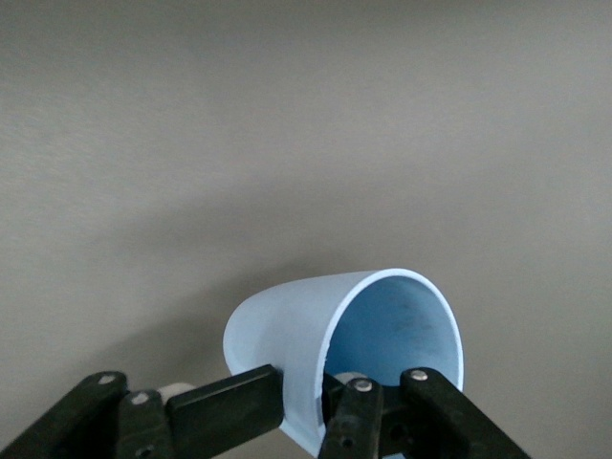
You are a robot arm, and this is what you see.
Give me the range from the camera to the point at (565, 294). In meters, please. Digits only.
0.449

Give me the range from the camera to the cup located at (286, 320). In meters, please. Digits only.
0.146

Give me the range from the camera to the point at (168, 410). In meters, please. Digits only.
0.104

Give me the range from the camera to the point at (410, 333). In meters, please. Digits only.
0.179

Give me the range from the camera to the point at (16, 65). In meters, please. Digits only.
0.209

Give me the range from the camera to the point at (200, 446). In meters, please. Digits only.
0.085

